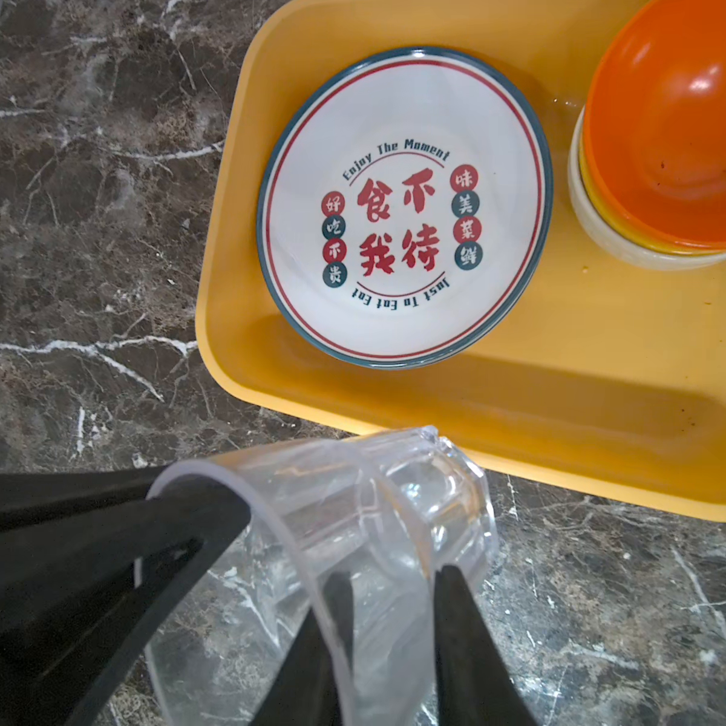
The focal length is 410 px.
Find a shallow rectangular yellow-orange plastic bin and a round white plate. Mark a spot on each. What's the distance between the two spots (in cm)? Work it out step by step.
Shallow rectangular yellow-orange plastic bin: at (668, 391), depth ≈ 26.0 cm
Round white plate: at (406, 195), depth ≈ 28.1 cm
Difference in the image plane ≈ 20.8 cm
Depth difference = 28.1 − 26.0 = 2.1 cm
Distance = √(difference in the image plane² + depth difference²) = √(20.8² + 2.1²) = 20.9 cm
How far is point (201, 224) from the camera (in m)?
0.356
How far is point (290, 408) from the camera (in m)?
0.246
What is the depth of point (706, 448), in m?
0.245
